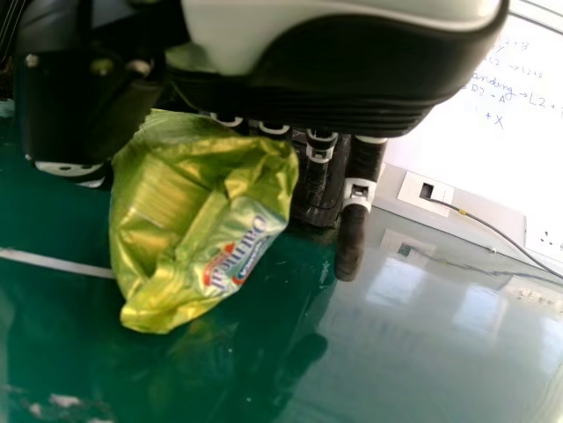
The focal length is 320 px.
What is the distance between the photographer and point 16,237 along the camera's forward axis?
0.308 ft
